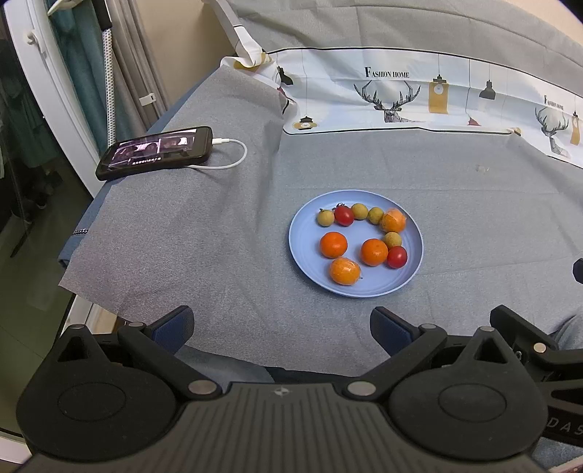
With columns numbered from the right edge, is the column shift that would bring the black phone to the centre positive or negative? negative
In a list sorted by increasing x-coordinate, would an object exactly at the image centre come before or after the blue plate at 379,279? before
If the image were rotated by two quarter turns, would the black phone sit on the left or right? right
